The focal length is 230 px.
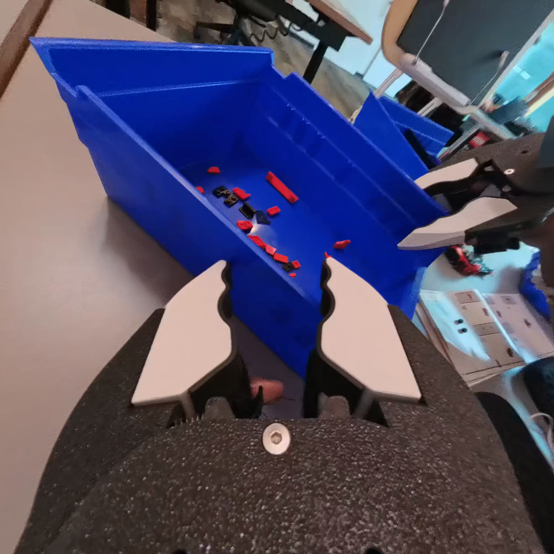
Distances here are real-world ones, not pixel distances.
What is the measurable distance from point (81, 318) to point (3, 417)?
0.06m

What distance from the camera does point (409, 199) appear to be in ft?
0.81

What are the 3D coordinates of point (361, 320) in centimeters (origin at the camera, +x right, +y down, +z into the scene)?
(3.1, 1.6, 8.5)

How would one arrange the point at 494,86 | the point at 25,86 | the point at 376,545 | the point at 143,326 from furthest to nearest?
the point at 494,86
the point at 25,86
the point at 143,326
the point at 376,545

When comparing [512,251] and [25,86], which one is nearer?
[25,86]

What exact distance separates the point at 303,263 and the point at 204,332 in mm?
192

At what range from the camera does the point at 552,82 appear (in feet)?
10.15

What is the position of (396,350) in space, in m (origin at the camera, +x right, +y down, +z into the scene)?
(0.038, 0.023, 0.073)

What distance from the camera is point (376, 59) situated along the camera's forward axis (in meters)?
3.94

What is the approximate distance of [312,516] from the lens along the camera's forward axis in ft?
0.13

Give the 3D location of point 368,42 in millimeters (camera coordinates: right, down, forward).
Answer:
(526, -1351, 1338)

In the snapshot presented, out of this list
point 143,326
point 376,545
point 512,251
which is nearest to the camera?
point 376,545

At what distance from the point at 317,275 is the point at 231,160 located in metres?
0.18

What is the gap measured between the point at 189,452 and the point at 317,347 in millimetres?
43

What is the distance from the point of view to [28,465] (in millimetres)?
115

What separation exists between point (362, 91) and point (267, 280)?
195.65 inches

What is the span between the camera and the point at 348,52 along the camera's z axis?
12.500 feet

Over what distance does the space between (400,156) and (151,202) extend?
0.37 metres

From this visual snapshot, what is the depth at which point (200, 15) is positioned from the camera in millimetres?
2372

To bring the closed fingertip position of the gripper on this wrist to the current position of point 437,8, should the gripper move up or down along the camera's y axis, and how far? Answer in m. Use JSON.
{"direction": "up", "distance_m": 0.417}

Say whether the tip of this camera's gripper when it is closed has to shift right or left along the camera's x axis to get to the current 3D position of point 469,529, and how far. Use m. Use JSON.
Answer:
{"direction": "right", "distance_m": 0.032}

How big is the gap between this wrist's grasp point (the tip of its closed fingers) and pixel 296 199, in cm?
18.4

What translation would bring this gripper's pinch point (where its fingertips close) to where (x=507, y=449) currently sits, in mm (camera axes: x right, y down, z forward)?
(236, 186, 93)

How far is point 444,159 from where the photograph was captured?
26.97 inches

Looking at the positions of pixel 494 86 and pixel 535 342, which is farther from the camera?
pixel 494 86

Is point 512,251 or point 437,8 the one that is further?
point 512,251

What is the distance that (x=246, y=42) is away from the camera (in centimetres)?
212.9
